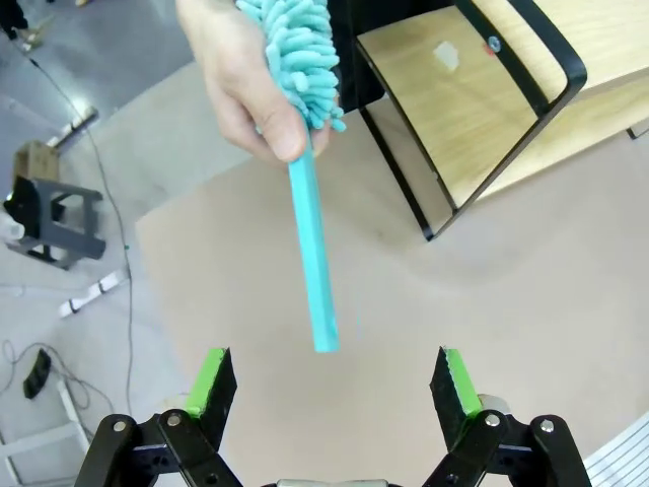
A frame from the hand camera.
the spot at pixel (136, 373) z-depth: 140.8 cm
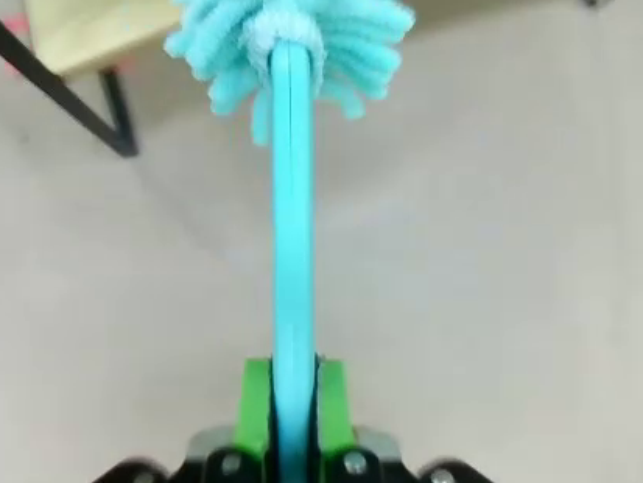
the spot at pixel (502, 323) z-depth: 40.1 cm
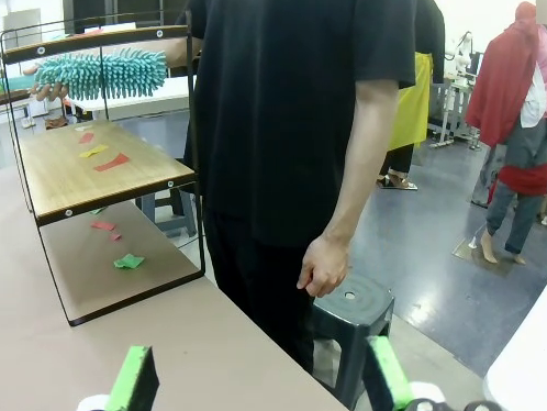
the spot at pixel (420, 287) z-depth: 193.5 cm
